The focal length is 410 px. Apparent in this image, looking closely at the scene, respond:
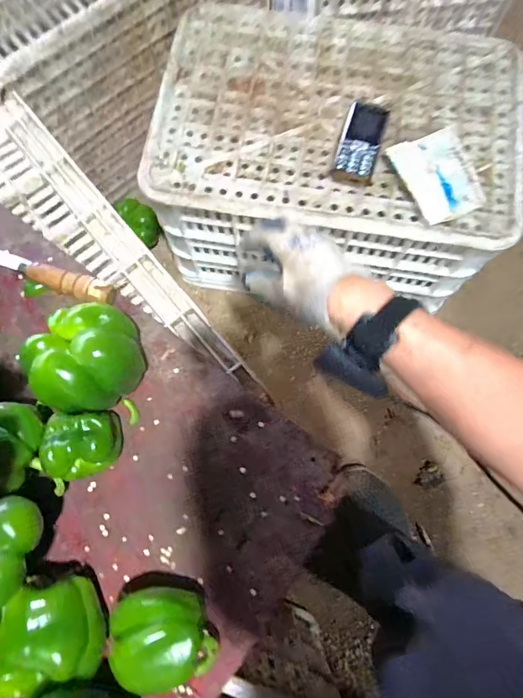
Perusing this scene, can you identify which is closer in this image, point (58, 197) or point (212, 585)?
point (212, 585)

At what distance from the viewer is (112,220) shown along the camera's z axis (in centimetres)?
45.9

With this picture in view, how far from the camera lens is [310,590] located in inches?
27.34

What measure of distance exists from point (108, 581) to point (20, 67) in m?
0.612

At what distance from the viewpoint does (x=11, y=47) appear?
1.762 ft

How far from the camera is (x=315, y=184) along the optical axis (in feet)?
1.815

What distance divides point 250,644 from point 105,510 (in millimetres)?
171

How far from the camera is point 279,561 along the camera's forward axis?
1.197 ft

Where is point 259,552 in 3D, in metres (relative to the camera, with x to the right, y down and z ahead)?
(-0.002, 0.182, 0.367)

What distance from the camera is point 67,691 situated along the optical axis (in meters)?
0.305

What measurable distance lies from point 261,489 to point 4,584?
0.206 m

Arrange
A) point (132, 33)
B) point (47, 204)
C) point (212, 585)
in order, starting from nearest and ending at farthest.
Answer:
point (212, 585)
point (47, 204)
point (132, 33)

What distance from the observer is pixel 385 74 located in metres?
0.591

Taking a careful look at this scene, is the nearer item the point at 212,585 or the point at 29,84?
the point at 212,585

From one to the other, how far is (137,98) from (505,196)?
59.2cm

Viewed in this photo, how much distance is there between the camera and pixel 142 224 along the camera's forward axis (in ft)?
2.480

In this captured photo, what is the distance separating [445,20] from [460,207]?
41.3 cm

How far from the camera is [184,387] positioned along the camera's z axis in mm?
405

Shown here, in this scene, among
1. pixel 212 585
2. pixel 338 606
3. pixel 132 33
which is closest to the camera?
pixel 212 585

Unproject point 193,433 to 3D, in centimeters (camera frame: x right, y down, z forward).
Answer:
(-6.6, 8.1, 39.5)

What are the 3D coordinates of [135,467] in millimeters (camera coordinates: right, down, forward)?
(-119, 111, 386)

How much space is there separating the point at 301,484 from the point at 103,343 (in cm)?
21.8

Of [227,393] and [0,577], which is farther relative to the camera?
[227,393]
